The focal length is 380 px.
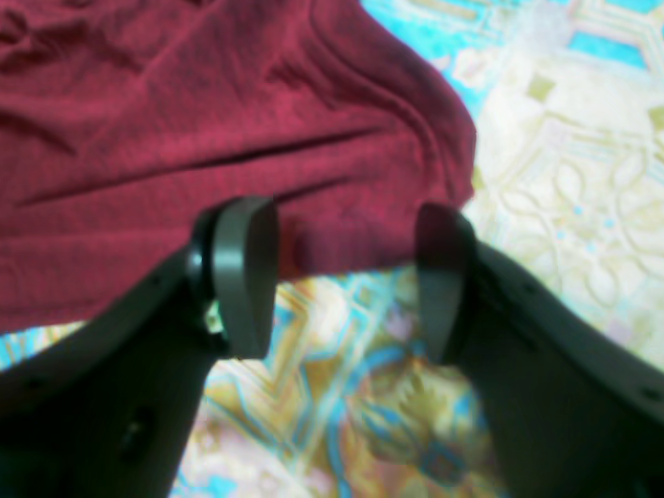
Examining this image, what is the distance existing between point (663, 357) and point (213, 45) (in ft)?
0.615

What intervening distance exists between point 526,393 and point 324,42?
0.418ft

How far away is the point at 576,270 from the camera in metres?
0.113

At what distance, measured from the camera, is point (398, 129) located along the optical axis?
0.428ft

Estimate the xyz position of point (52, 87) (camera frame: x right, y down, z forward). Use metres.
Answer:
(-0.162, -0.094, 0.222)

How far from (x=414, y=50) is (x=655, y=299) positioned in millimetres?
110

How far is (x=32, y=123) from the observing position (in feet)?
0.734

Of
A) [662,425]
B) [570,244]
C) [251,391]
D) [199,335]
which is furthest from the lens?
[251,391]

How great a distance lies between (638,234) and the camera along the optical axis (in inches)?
4.21

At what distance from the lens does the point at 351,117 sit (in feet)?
0.457

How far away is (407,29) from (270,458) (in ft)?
0.578

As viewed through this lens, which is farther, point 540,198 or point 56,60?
point 56,60

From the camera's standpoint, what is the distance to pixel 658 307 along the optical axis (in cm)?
10.5

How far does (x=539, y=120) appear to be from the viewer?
0.387ft

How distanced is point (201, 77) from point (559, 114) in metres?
0.134

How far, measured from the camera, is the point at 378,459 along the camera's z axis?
139mm

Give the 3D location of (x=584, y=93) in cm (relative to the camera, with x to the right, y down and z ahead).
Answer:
(7.7, -4.7, 11.3)

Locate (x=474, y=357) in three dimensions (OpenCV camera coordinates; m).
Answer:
(0.034, 0.025, 0.088)

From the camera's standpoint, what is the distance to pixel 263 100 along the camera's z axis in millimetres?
149

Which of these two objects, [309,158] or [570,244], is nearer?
[570,244]

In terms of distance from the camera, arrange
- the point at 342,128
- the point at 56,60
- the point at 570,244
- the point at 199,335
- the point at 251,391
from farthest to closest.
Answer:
the point at 56,60
the point at 251,391
the point at 342,128
the point at 570,244
the point at 199,335

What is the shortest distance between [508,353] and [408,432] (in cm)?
7.4

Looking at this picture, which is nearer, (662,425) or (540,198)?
(662,425)
